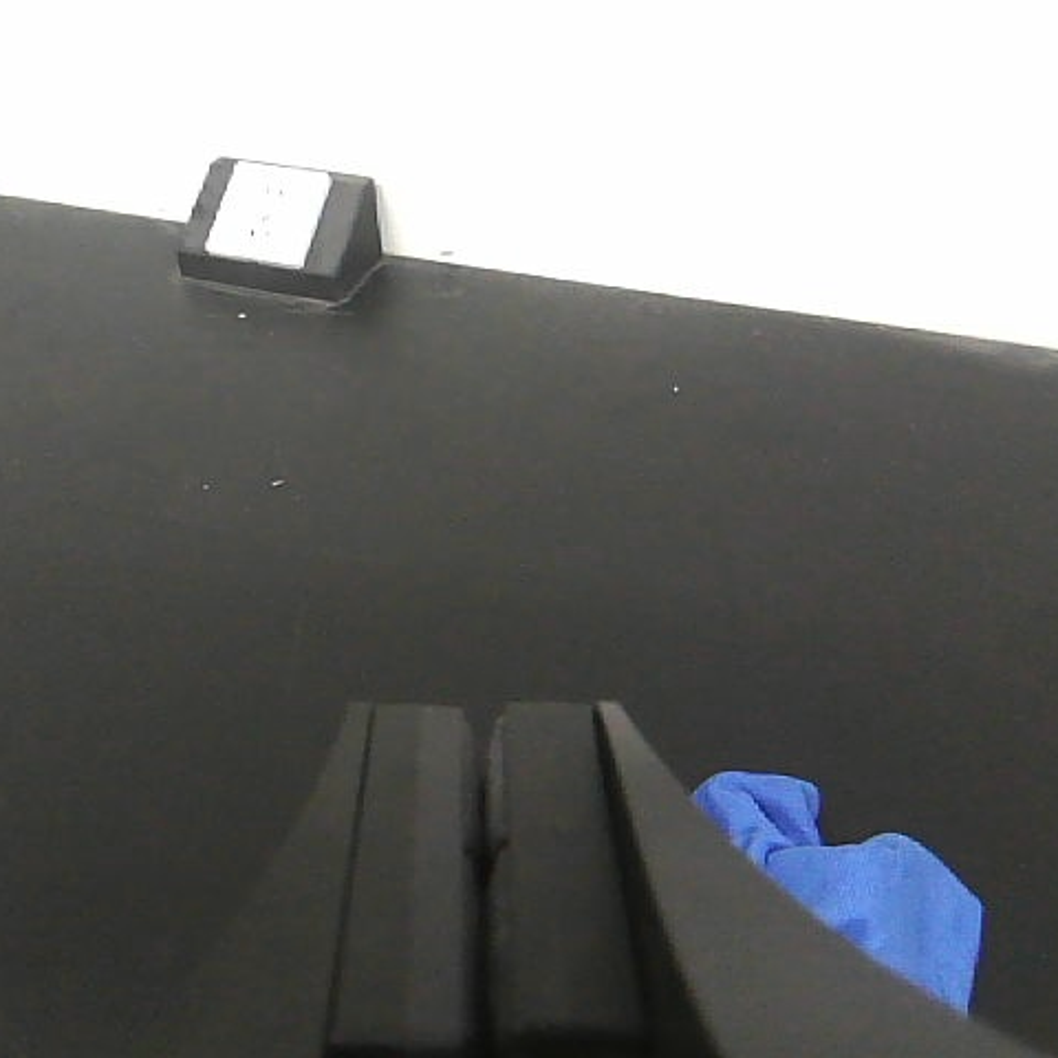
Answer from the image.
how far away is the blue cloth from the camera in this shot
408mm
